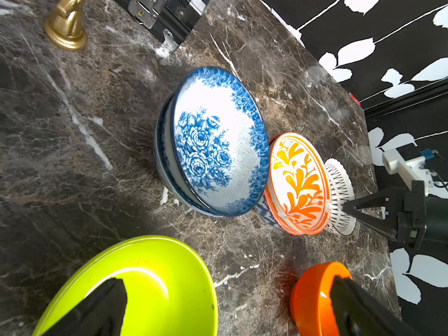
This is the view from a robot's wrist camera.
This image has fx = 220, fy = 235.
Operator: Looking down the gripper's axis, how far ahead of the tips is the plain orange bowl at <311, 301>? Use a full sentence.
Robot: To be level with the plain orange bowl at <311, 301>, the gripper must still advance 9 cm.
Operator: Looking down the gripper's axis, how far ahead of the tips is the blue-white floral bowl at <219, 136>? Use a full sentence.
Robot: To be level with the blue-white floral bowl at <219, 136>, the gripper must still advance 16 cm.
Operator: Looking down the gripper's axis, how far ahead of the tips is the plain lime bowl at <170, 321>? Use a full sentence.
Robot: To be level with the plain lime bowl at <170, 321>, the gripper must still advance 4 cm.
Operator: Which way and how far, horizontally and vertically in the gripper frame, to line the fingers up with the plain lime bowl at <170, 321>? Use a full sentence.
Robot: The in-plane displacement from the gripper axis to the plain lime bowl at <170, 321> amounts to 5 cm to the left and 10 cm down.
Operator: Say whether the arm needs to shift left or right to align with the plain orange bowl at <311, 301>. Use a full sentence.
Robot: With respect to the fingers, the plain orange bowl at <311, 301> is located on the right.
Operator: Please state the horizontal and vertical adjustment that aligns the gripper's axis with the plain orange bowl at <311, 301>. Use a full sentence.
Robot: In the end effector's frame, pointing the fingers straight at the plain orange bowl at <311, 301> calls for a shift of 10 cm to the right and 16 cm down.
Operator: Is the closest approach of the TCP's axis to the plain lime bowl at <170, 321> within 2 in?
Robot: nope
